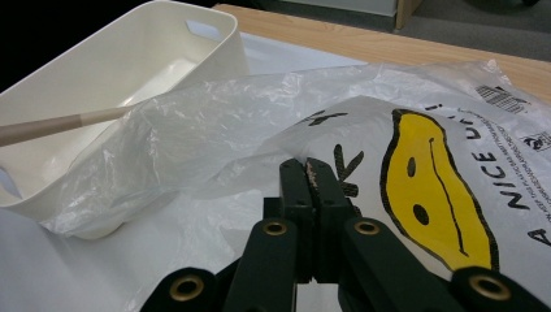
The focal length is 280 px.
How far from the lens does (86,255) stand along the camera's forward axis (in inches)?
10.78

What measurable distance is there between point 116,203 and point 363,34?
1.292ft

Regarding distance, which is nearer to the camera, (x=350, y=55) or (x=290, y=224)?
(x=290, y=224)

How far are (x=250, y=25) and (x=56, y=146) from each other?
0.361m

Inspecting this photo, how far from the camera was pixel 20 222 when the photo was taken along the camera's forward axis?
1.047 ft

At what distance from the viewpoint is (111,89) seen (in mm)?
395

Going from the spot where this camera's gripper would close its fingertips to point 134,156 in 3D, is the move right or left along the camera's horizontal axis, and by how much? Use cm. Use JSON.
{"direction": "left", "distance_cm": 12.7}

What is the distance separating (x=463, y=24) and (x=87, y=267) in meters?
1.612

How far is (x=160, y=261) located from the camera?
253 millimetres

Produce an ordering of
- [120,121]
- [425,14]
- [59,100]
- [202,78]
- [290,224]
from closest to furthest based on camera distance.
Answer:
[290,224] → [120,121] → [202,78] → [59,100] → [425,14]

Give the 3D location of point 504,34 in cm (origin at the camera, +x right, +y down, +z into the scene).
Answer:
(96.5, -51.0, 117.7)

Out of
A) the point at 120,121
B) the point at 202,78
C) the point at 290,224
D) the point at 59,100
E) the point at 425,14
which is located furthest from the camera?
the point at 425,14

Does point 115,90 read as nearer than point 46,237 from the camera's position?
No

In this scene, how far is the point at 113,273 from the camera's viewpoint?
0.256m

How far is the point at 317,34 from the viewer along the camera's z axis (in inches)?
17.67

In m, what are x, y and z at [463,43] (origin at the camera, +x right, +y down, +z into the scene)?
(0.809, -0.483, 1.204)

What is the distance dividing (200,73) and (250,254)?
23.6 cm

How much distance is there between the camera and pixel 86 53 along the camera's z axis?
359 mm

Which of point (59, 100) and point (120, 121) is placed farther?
point (59, 100)

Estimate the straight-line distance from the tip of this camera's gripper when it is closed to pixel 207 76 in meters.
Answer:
0.197

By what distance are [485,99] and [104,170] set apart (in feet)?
1.070

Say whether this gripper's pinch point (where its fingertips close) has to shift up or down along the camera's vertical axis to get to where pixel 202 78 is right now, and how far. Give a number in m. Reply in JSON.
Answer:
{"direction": "up", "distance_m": 0.080}

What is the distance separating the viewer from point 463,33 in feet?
4.081

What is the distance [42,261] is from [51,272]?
0.78 inches

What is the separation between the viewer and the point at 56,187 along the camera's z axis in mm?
211

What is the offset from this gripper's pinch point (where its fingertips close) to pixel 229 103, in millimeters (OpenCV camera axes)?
(-47, -51, 125)

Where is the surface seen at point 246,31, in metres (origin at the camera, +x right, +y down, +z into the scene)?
(-0.051, -0.221, 0.502)
